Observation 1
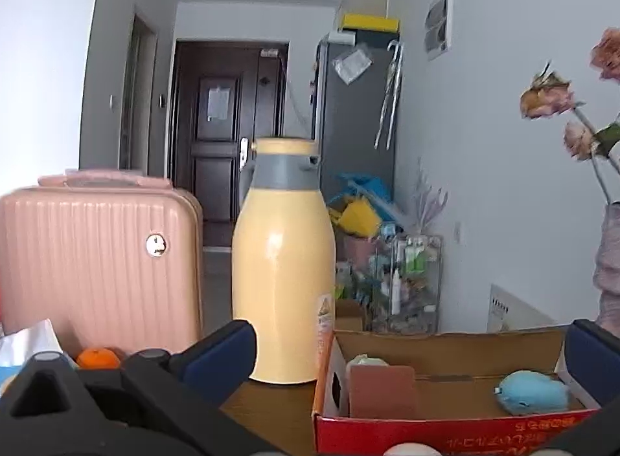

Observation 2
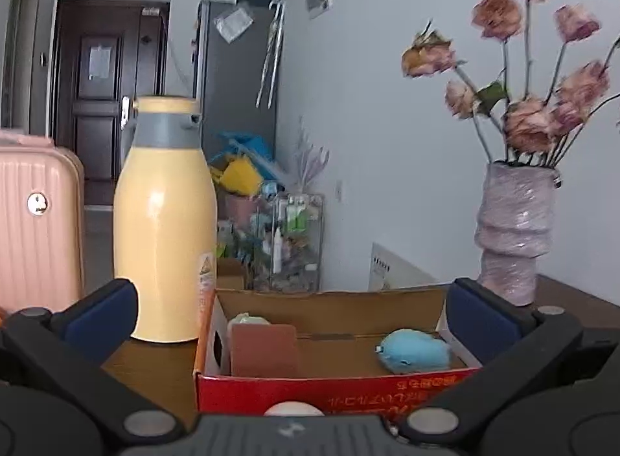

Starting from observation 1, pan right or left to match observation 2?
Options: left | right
right
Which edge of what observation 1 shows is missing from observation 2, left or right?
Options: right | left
left
